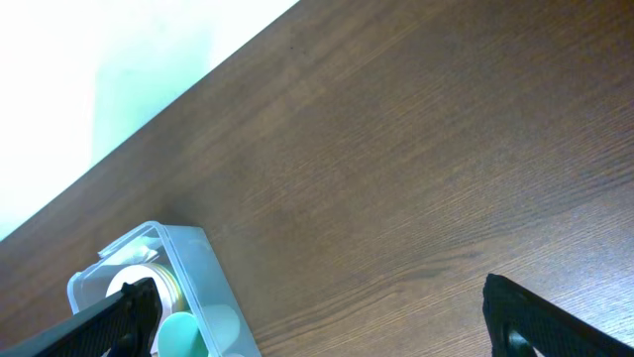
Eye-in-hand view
- Is it a move to the right to line the TCP up with the container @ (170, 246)? Return a boolean.
- false
- how far do the fingers have to go forward to get to the container
- about 25.3 centimetres
